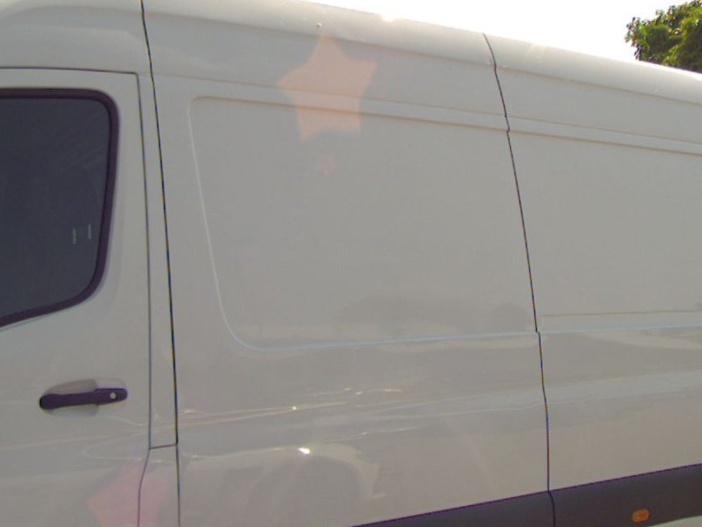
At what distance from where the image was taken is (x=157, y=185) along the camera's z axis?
2520mm

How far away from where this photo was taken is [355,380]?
2817 mm

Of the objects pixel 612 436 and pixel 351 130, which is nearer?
pixel 351 130

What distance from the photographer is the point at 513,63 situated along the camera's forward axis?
3.62 m

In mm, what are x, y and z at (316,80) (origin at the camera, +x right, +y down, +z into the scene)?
(-123, -611, 2987)

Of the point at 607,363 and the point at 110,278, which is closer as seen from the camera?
the point at 110,278

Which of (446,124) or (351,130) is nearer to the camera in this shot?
(351,130)

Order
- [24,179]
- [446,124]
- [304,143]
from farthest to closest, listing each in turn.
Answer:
1. [446,124]
2. [304,143]
3. [24,179]

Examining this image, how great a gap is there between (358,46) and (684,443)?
213cm

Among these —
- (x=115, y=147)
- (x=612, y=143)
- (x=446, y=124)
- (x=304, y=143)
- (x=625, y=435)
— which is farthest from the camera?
(x=612, y=143)

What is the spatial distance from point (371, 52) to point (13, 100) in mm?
1364

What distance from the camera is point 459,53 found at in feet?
11.3

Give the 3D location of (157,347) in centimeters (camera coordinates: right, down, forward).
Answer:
(-56, 23, 242)

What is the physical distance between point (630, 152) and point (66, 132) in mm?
2550

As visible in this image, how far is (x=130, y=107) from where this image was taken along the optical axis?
99.2 inches

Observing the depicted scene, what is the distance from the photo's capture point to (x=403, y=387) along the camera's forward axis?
2.94 m

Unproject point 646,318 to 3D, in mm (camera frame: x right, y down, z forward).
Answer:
(1252, 227, 3795)

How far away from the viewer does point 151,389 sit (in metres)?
2.39

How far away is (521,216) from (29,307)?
1940mm

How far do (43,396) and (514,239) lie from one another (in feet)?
6.32

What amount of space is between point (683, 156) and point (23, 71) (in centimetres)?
305

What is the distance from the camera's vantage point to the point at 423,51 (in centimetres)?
334

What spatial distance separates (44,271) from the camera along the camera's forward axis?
94.1 inches
